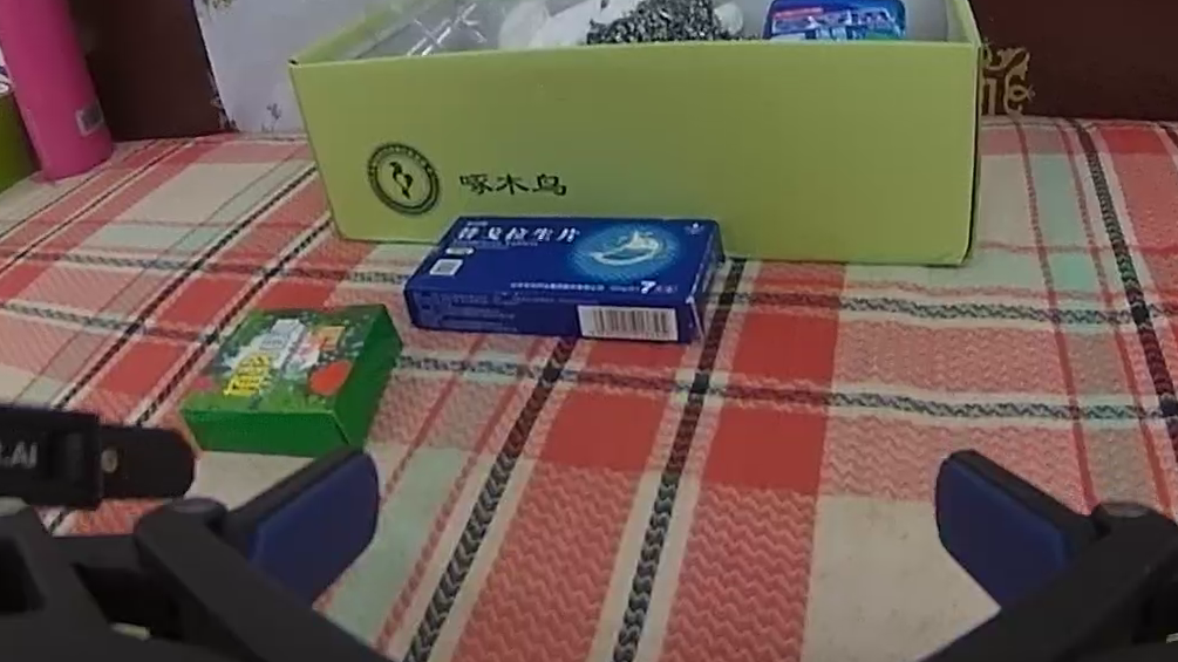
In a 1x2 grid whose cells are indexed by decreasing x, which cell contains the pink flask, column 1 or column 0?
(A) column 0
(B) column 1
(B) column 1
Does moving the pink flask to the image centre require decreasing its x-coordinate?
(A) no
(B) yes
(A) no
